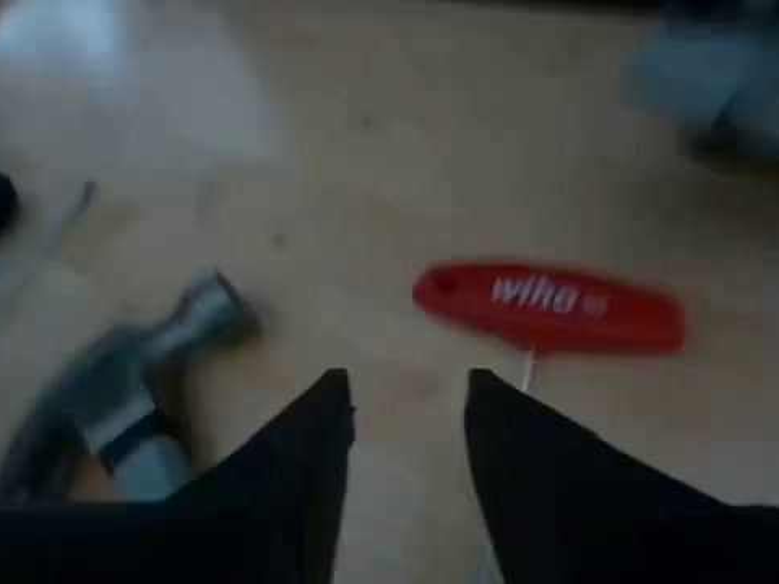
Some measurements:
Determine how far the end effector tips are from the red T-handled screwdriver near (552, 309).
About 6.7 cm.
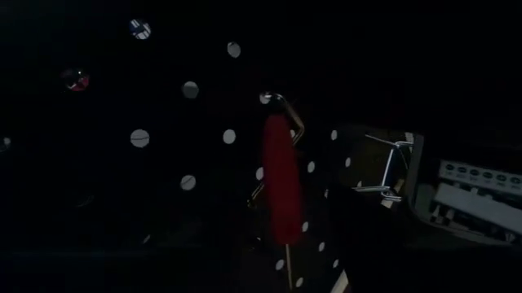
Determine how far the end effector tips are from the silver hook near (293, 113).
About 7.7 cm.
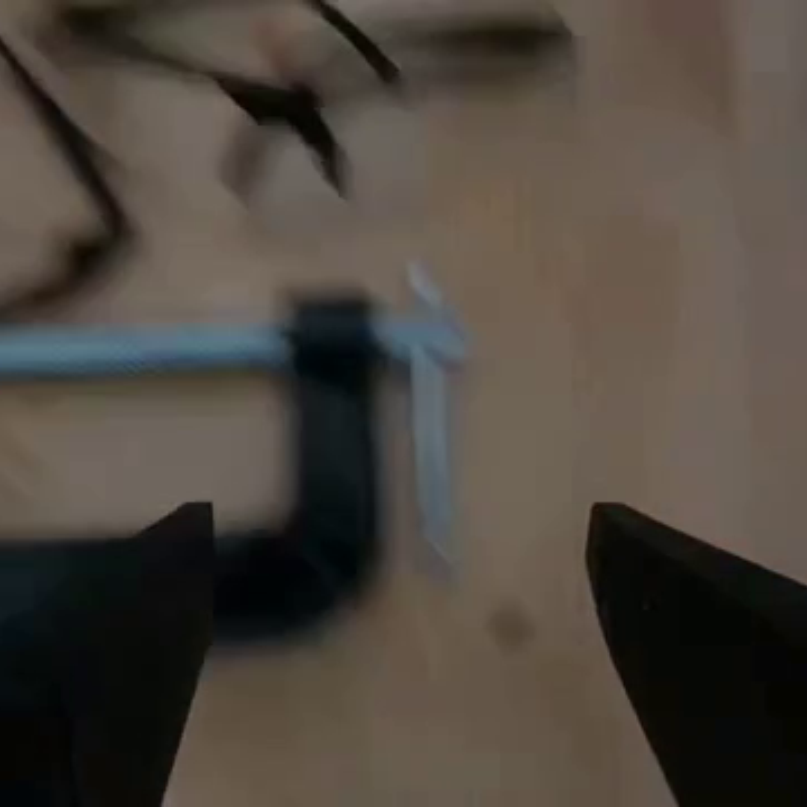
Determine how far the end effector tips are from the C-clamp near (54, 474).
About 10.5 cm.
